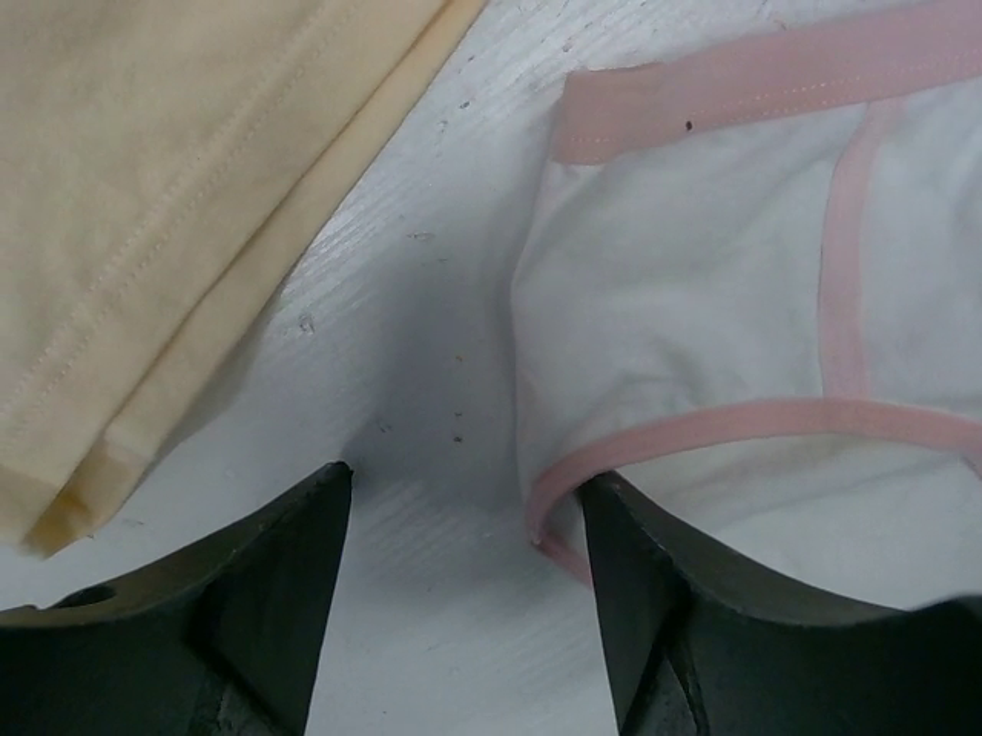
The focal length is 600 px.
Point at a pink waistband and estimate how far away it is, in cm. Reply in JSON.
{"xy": [898, 52], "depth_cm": 12.1}
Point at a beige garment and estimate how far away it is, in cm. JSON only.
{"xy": [186, 138], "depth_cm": 11.6}
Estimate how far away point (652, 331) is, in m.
0.14
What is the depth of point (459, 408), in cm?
14.6
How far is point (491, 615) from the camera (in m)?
0.17
